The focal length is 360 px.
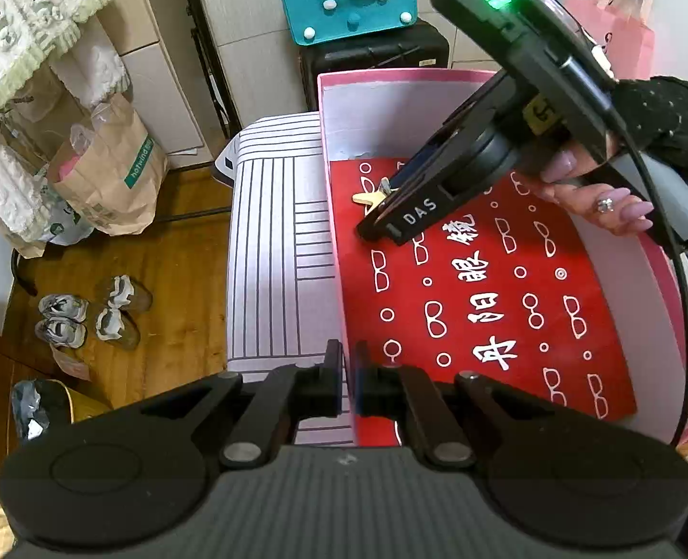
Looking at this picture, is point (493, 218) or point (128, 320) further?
point (128, 320)

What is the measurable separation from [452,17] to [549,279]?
0.698 feet

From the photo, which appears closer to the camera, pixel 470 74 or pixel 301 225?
pixel 470 74

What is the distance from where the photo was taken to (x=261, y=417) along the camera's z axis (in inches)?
2.80

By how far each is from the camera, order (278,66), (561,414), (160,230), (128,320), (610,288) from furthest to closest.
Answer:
1. (160,230)
2. (128,320)
3. (278,66)
4. (610,288)
5. (561,414)

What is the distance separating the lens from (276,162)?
33.6 centimetres

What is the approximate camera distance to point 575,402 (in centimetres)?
20.2

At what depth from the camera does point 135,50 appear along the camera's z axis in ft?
2.49

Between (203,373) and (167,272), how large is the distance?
0.36 meters

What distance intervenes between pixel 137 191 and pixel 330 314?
0.87 metres

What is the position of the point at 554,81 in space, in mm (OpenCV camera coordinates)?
(72, -66, 92)

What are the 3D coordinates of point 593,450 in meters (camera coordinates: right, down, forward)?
(0.050, 0.035, 0.052)

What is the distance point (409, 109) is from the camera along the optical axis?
259 mm

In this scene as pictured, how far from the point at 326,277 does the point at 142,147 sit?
0.89 m

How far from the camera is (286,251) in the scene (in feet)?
0.95

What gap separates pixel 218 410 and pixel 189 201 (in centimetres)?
125.0

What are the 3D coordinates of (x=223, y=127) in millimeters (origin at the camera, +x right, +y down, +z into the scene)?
(-478, -594, 1261)

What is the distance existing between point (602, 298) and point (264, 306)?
0.878ft

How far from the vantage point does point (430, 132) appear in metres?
0.28

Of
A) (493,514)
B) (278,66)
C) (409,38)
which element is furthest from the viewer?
(278,66)

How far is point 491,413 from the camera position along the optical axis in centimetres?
6.9

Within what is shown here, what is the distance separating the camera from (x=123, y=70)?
78.0cm

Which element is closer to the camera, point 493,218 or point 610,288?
point 610,288
